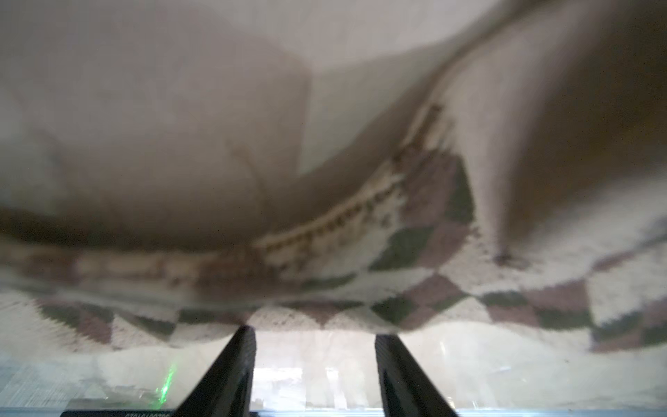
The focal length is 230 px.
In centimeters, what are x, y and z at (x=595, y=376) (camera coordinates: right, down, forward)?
(13.3, 8.0, 11.4)

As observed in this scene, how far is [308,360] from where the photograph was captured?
110 mm

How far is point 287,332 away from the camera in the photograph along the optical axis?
0.302 feet

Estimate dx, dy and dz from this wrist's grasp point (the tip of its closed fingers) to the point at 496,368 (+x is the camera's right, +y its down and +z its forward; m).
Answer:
(0.084, 0.025, 0.018)

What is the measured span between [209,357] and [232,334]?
57mm

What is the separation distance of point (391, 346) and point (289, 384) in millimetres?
85

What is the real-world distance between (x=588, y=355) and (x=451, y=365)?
0.054 metres

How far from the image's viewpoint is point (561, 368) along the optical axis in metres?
0.110

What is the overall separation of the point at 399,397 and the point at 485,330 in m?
0.051

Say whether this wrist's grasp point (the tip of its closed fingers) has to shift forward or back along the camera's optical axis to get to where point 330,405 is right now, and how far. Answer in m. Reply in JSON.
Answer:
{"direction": "forward", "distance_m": 0.061}

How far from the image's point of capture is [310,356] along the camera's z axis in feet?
0.353

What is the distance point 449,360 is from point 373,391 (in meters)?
0.056

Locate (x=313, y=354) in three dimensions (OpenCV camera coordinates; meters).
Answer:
(-0.005, 0.064, 0.106)

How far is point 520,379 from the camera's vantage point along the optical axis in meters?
0.122

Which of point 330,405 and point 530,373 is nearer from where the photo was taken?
point 530,373

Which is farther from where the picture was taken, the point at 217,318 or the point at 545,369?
the point at 545,369

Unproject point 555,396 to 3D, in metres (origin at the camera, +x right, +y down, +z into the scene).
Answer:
(0.137, 0.106, 0.137)

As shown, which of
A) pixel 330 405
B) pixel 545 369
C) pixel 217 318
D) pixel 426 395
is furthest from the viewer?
pixel 330 405

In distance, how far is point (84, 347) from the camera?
10.3cm

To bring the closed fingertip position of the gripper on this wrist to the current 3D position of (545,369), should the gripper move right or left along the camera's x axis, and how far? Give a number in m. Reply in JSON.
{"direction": "right", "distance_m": 0.107}

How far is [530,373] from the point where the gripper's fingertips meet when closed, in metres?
0.109

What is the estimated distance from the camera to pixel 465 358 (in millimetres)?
106

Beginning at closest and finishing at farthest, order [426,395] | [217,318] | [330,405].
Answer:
[426,395], [217,318], [330,405]

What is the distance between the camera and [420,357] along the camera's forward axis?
4.24 inches

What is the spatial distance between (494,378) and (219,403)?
0.138 metres

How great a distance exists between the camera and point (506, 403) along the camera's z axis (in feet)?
0.487
